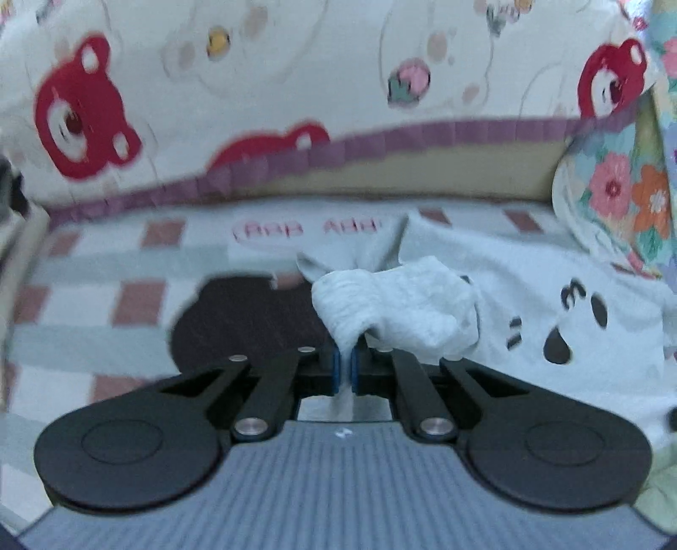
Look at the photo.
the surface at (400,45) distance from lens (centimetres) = 37.3
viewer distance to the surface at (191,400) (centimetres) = 6.8
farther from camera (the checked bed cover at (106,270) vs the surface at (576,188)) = surface at (576,188)
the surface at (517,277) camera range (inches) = 11.3
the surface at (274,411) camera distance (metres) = 0.066
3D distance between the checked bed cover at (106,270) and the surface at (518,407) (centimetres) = 46.1
